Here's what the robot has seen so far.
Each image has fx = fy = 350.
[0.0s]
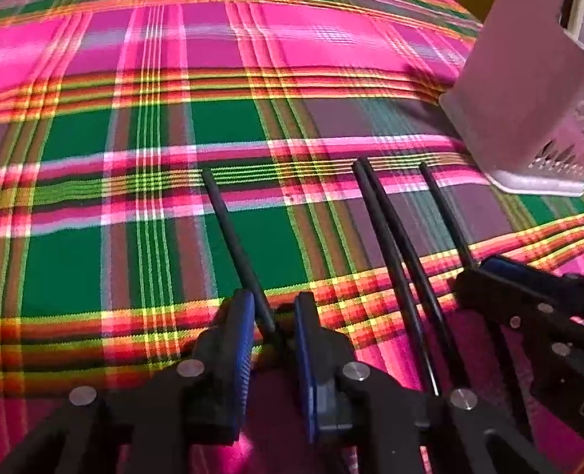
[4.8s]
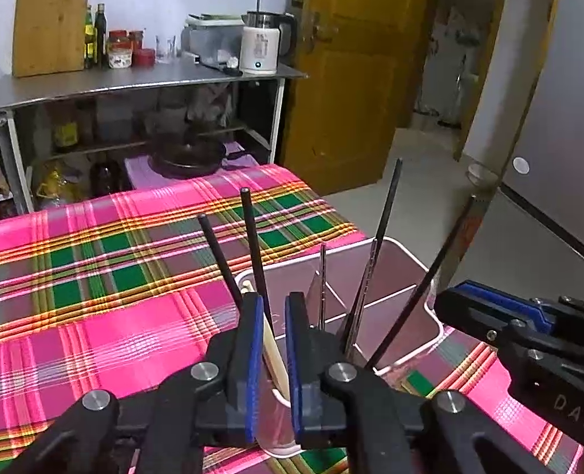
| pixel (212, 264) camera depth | 43.9 centimetres. |
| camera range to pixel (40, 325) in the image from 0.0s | 10.4 centimetres. |
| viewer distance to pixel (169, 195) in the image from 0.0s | 14.6 centimetres. |
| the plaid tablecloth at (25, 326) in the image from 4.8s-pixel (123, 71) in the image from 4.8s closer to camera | The plaid tablecloth at (25, 326) in the image from 4.8s. |
